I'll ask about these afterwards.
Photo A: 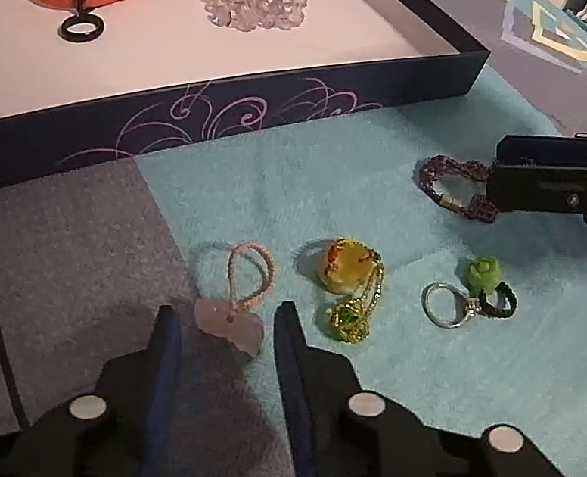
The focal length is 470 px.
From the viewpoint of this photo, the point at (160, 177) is 6.4 inches away.
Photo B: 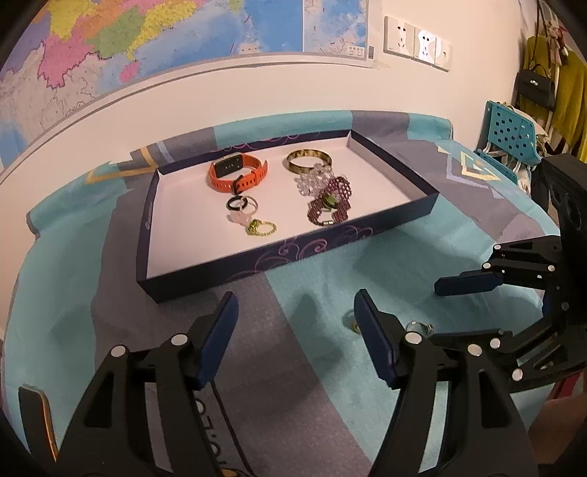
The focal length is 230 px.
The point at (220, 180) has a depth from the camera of 9.4 inches.
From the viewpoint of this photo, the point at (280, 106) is 13.3 inches away.
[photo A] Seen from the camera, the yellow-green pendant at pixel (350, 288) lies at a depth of 5.9 inches.
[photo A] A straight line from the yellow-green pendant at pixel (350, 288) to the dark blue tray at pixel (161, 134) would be 3.4 inches long.
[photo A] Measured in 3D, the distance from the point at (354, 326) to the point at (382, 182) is 2.8 inches.
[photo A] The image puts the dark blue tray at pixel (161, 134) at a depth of 6.4 inches.
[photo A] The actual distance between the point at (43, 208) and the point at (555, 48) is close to 17.1 inches.
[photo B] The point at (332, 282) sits 6.8 inches from the camera.
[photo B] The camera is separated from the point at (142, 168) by 11.3 inches.
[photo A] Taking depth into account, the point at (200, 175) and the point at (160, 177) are 0.6 inches apart.
